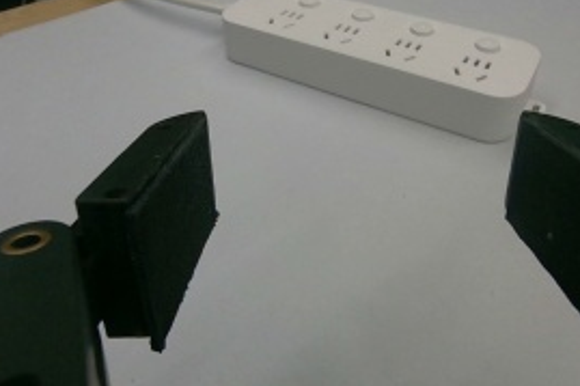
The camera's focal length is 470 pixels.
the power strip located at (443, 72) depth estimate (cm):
26.5
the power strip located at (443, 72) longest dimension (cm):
20.2
